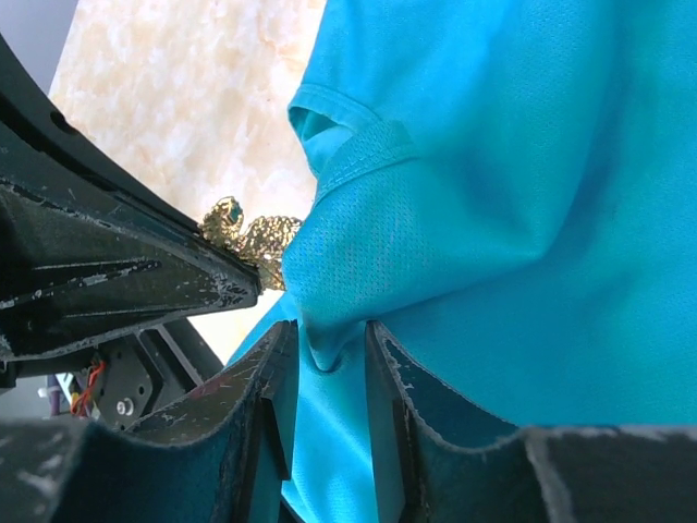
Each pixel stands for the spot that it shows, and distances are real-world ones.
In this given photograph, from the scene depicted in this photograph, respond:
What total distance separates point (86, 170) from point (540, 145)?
149 mm

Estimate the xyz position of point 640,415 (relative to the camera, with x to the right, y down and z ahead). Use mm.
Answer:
(109, 58, 175)

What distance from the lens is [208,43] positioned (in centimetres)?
34.2

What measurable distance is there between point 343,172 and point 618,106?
11.8 centimetres

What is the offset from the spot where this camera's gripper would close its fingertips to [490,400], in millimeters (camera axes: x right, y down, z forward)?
(64, 35, 42)

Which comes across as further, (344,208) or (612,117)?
(612,117)

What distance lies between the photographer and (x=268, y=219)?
0.16 meters

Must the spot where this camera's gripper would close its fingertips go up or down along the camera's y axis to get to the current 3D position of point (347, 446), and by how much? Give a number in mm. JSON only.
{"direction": "down", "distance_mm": 54}

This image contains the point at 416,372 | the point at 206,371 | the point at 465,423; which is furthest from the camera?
the point at 206,371

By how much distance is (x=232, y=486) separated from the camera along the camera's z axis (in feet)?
0.18

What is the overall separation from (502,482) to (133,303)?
0.15 metres

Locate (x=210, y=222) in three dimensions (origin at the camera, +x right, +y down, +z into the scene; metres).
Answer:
(-0.046, -0.013, 0.155)

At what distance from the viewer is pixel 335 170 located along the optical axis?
0.15m

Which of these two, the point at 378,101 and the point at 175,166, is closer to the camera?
the point at 378,101

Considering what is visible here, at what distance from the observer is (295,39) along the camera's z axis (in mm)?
292

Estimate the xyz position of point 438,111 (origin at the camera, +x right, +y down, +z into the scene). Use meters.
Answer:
(0.040, -0.066, 0.209)

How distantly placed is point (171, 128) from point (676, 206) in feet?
1.08

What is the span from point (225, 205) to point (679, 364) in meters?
0.17

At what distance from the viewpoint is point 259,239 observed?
0.524 ft

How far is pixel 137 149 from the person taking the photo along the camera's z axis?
387 mm

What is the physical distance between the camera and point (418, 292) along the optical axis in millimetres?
143

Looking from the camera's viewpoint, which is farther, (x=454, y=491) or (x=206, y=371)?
(x=206, y=371)

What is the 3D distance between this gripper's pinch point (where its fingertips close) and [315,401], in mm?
42

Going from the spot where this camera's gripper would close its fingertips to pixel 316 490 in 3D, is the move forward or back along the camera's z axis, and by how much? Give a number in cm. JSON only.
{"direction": "forward", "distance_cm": 5.7}

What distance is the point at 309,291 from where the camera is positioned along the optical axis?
14.4 cm

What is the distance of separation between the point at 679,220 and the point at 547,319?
59 mm

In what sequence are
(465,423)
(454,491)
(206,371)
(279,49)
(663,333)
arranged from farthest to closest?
(206,371) > (279,49) > (663,333) > (465,423) > (454,491)
